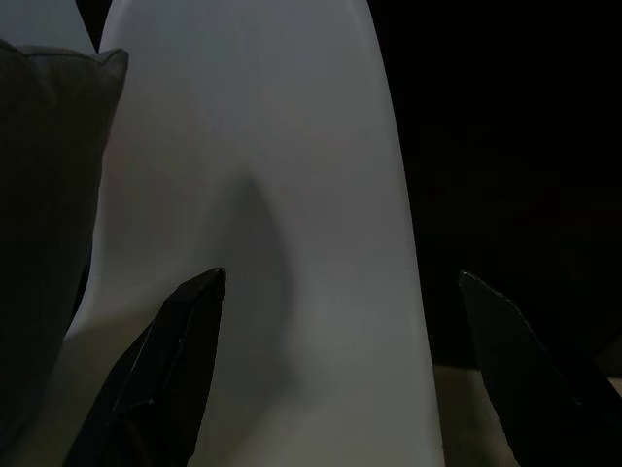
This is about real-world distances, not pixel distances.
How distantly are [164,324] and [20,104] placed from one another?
198mm

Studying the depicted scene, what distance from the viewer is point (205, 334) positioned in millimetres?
90

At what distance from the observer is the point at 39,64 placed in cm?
21.7

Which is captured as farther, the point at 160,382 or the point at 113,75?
the point at 113,75

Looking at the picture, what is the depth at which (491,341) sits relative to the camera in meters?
0.09

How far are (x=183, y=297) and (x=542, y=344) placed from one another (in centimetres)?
7.3

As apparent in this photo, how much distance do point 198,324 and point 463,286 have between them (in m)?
0.07

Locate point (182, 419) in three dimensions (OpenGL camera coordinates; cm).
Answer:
(-2.5, -3.7, -7.7)

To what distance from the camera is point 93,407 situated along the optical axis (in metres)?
0.07

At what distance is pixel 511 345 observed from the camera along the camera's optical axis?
0.275 ft

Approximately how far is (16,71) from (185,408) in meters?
0.22

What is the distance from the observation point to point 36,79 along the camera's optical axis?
212 mm

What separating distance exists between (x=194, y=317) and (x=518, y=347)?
0.07 m

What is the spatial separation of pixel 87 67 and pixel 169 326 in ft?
0.80

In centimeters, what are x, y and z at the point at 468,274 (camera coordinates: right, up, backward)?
(4.2, -1.2, -10.4)

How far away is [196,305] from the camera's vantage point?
85mm

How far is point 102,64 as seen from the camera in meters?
0.28

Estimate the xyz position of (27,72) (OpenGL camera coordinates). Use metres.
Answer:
(-0.151, 0.083, -0.210)

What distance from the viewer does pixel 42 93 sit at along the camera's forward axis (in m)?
0.21
